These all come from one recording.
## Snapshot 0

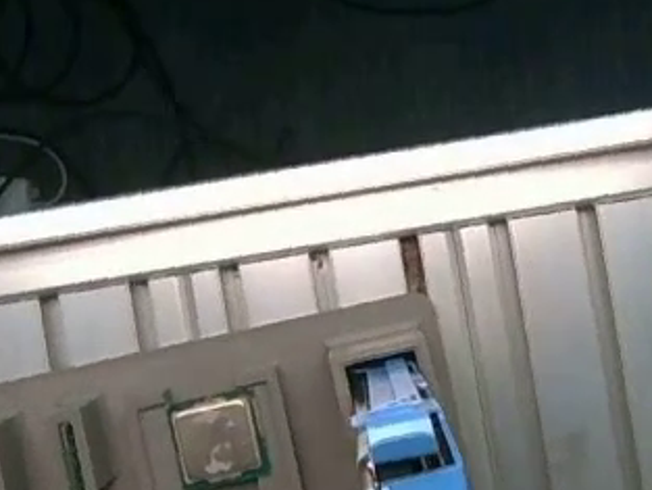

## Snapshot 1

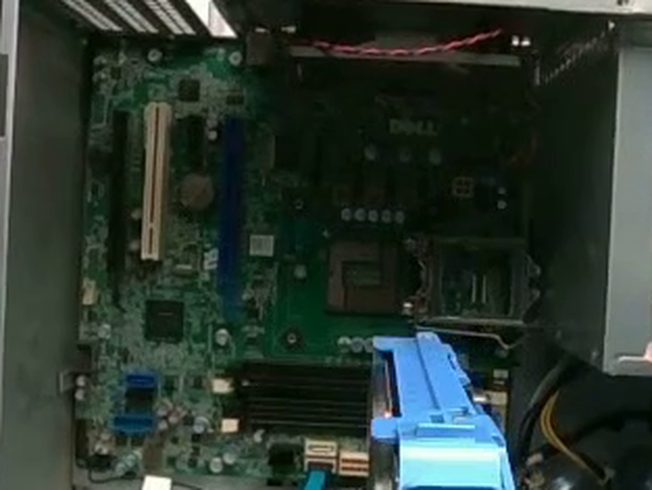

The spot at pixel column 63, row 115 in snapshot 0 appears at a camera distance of 1208 mm.
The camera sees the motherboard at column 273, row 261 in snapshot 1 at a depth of 463 mm.
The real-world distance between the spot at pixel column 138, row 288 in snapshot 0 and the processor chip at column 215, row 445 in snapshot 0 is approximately 76 mm.
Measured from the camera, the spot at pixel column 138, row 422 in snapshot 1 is 466 mm away.
